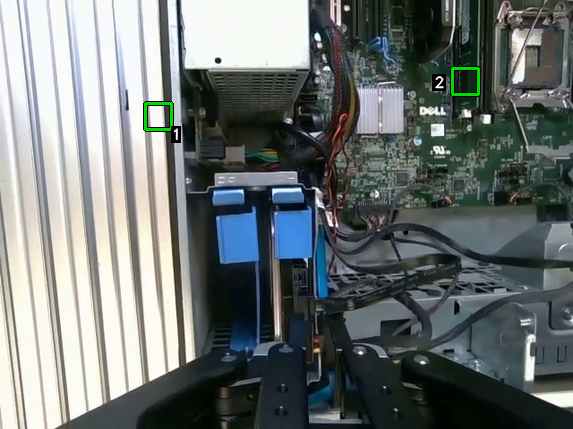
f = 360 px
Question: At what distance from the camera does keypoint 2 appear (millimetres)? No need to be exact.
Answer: Relative to the camera, keypoint 2 sits at a depth of 318 millimeters.

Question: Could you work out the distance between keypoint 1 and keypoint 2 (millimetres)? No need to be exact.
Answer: The real-world distance between keypoint 1 and keypoint 2 is approximately 282 millimeters.

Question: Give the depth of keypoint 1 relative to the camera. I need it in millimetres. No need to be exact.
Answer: Judging by eye, keypoint 1 is 328 millimeters from the camera.

